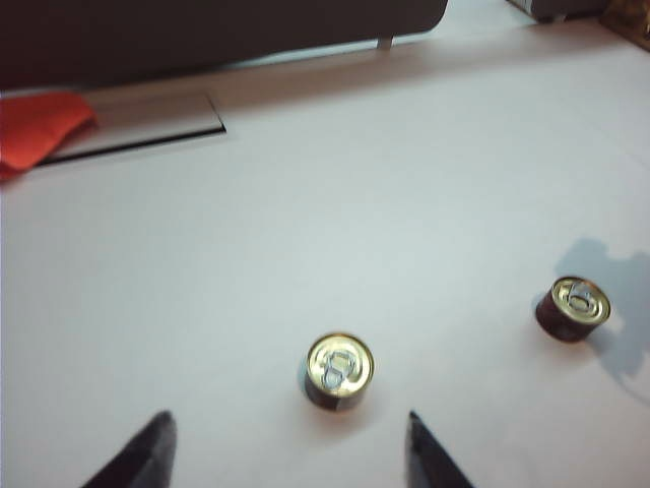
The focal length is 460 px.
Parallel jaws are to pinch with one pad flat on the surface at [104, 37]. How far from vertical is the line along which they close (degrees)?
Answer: 84 degrees
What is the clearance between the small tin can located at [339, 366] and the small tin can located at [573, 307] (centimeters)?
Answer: 18.7 centimetres
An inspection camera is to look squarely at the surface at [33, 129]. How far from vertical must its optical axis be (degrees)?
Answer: 10 degrees
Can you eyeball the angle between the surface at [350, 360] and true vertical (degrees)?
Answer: 76 degrees
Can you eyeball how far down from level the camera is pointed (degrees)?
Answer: 50 degrees
